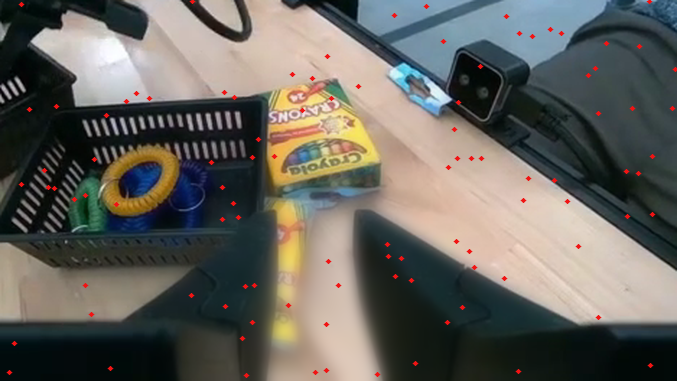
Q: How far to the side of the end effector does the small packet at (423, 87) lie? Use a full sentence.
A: To line the gripper up with the small packet at (423, 87), it needs to move 11.2 centimetres to the right.
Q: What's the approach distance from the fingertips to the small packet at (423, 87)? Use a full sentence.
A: The forward offset of the small packet at (423, 87) from the gripper's fingertips along the tool axis is 28.6 centimetres.
